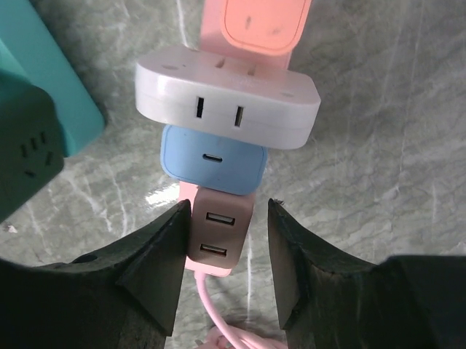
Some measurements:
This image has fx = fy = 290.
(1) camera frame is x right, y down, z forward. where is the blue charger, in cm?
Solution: (-1.0, -0.6, 11.8)
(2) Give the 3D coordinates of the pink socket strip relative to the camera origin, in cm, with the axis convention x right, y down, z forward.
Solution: (-1.3, -6.5, 13.4)
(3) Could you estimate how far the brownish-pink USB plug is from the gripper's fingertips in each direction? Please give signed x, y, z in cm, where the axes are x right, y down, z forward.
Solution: (-0.4, 0.8, -2.0)
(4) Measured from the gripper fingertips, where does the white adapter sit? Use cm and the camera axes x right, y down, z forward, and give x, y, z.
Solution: (0.1, -4.2, -5.7)
